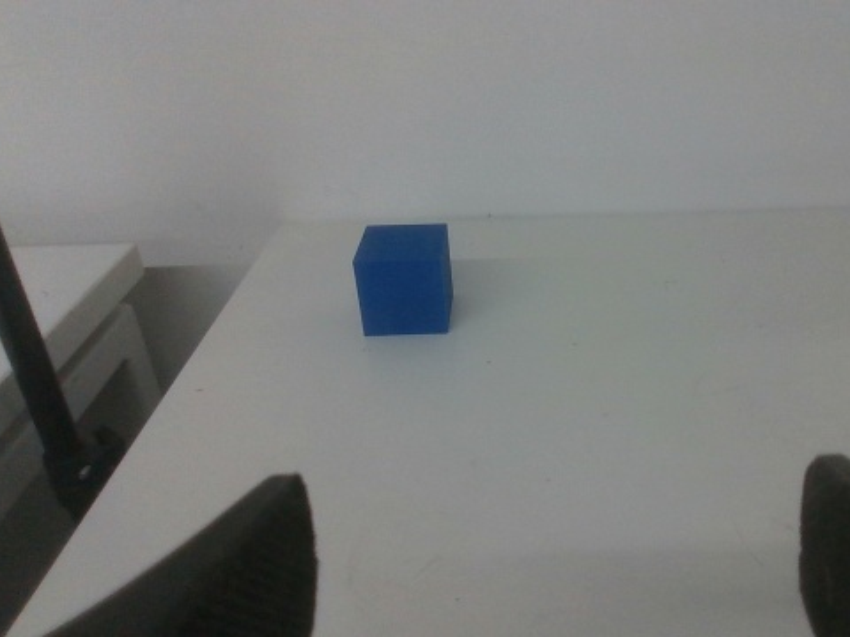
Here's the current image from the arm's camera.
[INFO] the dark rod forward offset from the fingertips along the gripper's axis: 31.0 cm
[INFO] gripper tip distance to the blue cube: 36.8 cm
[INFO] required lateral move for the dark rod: left
